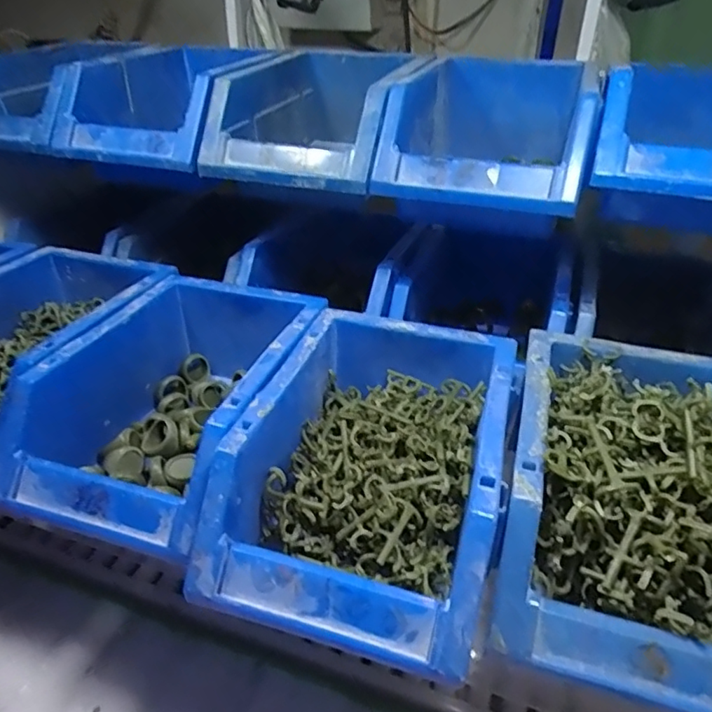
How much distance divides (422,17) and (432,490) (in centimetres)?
62.5

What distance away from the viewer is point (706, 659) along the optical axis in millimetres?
205

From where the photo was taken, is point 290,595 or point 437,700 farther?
point 437,700

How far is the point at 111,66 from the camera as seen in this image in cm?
44.7

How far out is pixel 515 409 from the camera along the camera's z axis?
27.0 centimetres

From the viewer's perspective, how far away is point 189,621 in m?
0.375

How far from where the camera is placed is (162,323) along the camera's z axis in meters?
0.378

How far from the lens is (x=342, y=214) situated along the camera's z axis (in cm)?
48.0

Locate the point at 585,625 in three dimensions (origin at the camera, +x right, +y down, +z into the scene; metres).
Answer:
(0.090, 0.106, 0.215)

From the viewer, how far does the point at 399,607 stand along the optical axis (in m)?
0.220

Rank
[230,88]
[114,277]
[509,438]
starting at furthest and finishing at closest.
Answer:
[114,277], [230,88], [509,438]

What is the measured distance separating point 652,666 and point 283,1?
1.692 ft

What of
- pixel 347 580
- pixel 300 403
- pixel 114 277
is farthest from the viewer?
pixel 114 277

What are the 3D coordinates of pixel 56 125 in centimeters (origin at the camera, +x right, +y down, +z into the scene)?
(-22.8, -17.6, 41.7)

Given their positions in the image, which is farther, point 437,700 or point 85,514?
point 437,700

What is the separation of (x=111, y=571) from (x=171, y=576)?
0.046 meters

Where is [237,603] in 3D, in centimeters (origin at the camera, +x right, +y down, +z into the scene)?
(-5.0, 10.4, 23.1)

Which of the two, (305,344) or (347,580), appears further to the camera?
(305,344)

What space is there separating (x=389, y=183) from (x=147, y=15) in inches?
28.21

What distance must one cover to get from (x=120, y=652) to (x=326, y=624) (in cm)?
19.9

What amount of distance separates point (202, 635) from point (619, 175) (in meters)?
0.381

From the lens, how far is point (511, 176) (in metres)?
0.318

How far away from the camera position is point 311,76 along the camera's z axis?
18.30 inches
